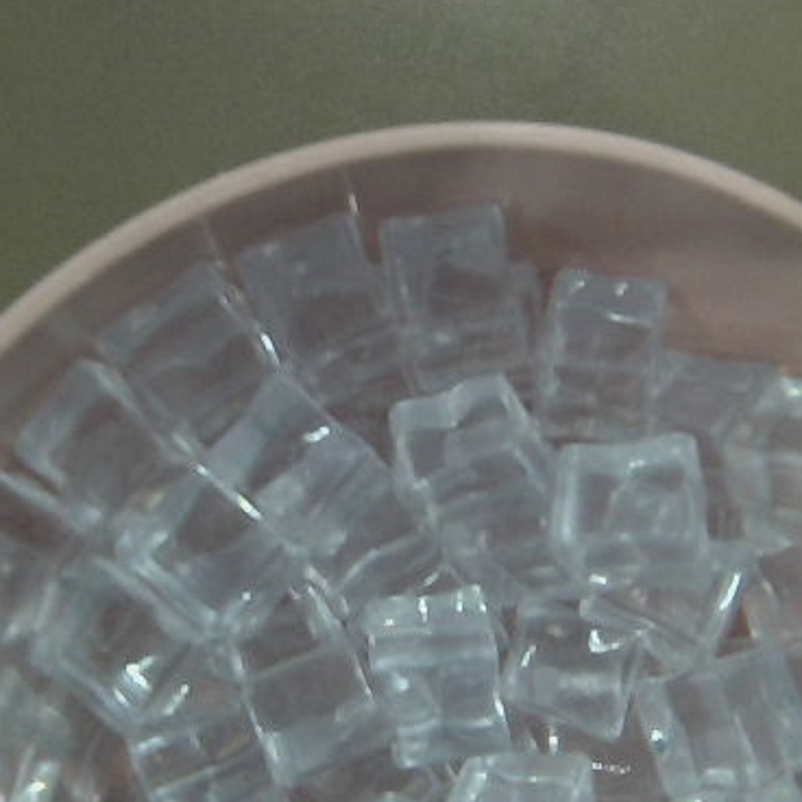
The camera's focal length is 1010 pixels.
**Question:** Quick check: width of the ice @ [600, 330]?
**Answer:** 2.2 centimeters

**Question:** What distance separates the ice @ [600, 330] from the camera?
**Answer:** 17.6 centimeters

